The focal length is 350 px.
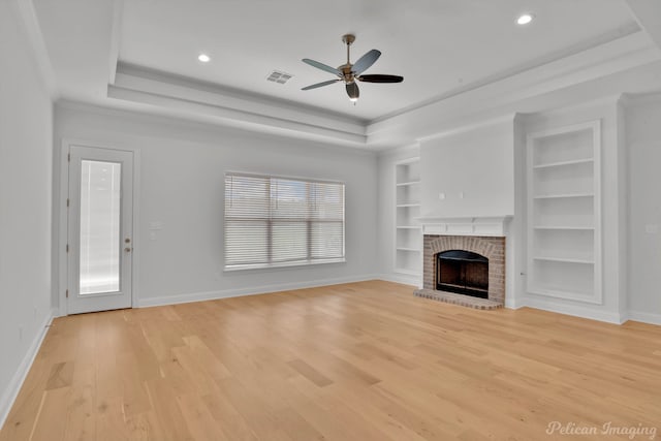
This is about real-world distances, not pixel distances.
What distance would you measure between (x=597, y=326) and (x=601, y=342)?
2.19ft

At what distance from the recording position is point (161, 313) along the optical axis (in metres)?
4.81

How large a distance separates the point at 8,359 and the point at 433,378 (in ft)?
10.1

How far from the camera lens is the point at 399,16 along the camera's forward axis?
3.33m

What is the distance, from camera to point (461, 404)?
2389 millimetres

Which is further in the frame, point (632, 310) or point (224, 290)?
point (224, 290)

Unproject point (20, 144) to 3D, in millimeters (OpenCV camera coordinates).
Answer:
(-2430, -598, 2756)

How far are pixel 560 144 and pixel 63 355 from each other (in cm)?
646

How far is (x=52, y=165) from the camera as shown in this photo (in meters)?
4.50

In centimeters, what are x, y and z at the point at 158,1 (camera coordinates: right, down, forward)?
(-151, -192, 309)

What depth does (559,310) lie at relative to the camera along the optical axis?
15.9 ft

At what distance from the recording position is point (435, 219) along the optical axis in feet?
20.0

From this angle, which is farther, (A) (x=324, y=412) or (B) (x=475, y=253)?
(B) (x=475, y=253)

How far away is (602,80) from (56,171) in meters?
6.66

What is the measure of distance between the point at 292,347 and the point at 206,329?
121cm

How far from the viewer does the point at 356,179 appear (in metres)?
7.52

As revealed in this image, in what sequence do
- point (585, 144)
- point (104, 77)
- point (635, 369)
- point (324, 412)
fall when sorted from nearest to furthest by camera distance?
point (324, 412) → point (635, 369) → point (104, 77) → point (585, 144)

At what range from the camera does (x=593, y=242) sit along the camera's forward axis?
15.4 feet

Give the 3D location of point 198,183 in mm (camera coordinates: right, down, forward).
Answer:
(-2112, -596, 5645)

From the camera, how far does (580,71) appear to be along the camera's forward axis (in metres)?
3.95

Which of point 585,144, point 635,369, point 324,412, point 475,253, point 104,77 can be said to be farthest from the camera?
point 475,253

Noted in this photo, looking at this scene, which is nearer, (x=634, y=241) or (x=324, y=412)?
(x=324, y=412)

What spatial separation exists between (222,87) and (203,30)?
1.55 m
